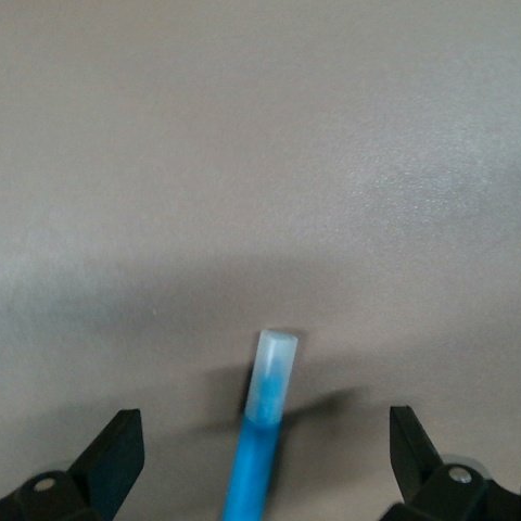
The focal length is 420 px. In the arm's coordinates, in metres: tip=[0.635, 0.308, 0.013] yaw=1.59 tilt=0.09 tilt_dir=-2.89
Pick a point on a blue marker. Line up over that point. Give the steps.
Blue marker: at (254, 458)
Going straight down, the gripper lands at: (268, 409)
Offset right in the picture ≈ -0.006 m
Offset up in the picture ≈ -0.020 m
Picture right, in the arm's axes = (cos(yaw), sin(yaw)) = (cos(1.59), sin(1.59)) = (-0.019, 1.000)
Picture up, in the arm's axes = (-sin(yaw), cos(yaw)) = (-1.000, -0.019)
Move = offset right × picture right + offset up × picture up = -0.006 × (-0.019, 1.000) + (-0.020) × (-1.000, -0.019) = (0.020, -0.006) m
New position = tip + move = (0.635, 0.308) + (0.020, -0.006) = (0.655, 0.302) m
Distance to move = √(0.020² + (-0.006)²) = 0.021 m
Lined up before the move (within 0.02 m)? 0.021 ≥ 0.02, so no
